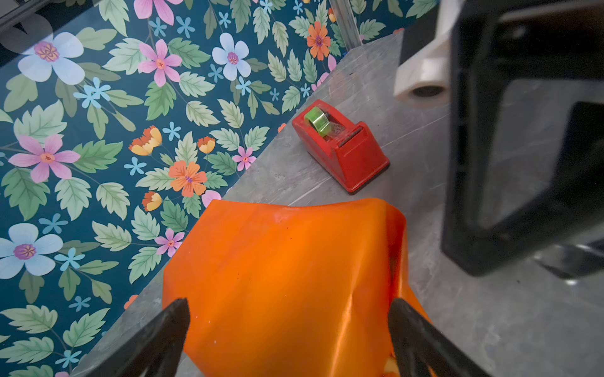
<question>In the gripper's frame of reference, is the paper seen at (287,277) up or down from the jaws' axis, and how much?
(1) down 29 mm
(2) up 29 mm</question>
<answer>1</answer>
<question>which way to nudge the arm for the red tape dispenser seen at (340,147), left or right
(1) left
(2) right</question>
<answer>2</answer>
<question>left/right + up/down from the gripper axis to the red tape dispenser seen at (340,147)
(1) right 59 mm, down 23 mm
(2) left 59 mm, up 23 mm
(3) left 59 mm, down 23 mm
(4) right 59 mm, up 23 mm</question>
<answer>4</answer>
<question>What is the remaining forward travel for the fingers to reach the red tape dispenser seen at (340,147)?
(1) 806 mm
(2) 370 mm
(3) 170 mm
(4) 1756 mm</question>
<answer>3</answer>
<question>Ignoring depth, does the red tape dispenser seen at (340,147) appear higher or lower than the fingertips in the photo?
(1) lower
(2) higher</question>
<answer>2</answer>
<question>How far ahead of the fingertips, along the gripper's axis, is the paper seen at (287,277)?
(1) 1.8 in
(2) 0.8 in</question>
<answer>1</answer>
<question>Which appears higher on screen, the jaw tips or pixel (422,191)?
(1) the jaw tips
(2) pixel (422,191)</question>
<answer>2</answer>
